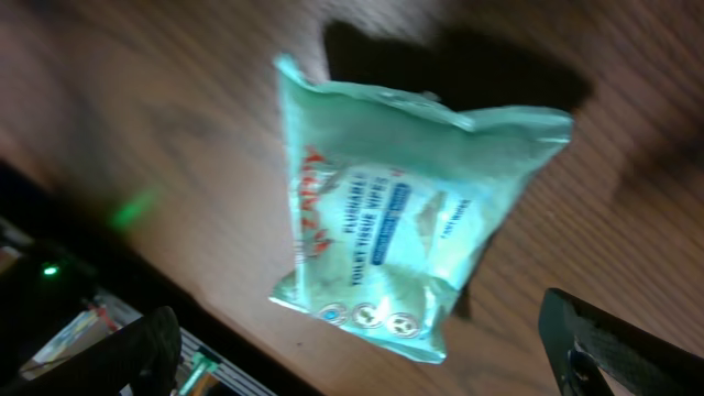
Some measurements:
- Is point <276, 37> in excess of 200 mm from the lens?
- Nope.
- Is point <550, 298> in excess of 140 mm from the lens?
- Nope.
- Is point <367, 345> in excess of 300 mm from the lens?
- Nope.
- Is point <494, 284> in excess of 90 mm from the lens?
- Yep.
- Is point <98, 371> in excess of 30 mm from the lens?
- Yep.
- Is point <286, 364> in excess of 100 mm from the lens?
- Yep.
